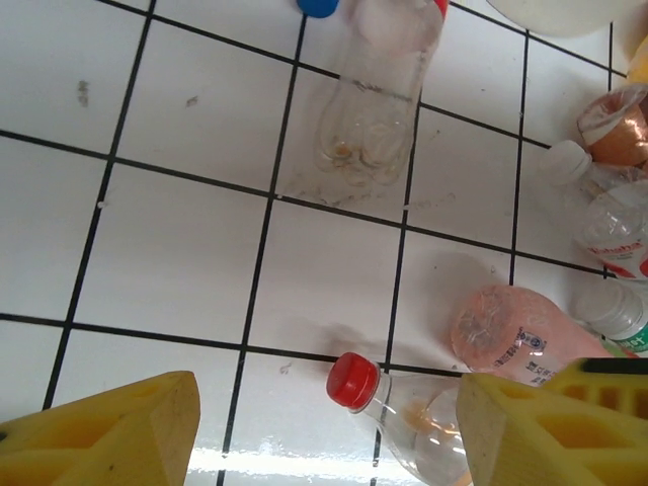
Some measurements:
**Question:** How far must you still advance to be level with the red cap seen at <351, 382>?
**Answer:** around 9.8 cm

**Question:** Along the approach direction, how far must the gripper still advance to reach the pink-labelled bottle seen at <509, 333>?
**Answer:** around 12.0 cm

**Question:** I'm aiming for the red cap seen at <351, 382>: left or right from here?
**Answer:** right

**Question:** Does the end effector need a leftward or rightward shift to align with the pink-labelled bottle seen at <509, 333>?
**Answer:** right

